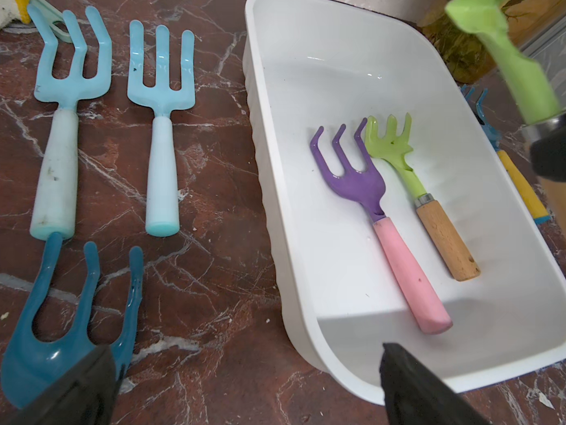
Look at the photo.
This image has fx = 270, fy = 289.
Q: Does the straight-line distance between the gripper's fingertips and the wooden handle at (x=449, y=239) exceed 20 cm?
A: Yes.
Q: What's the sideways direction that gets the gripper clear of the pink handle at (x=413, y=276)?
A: Left.
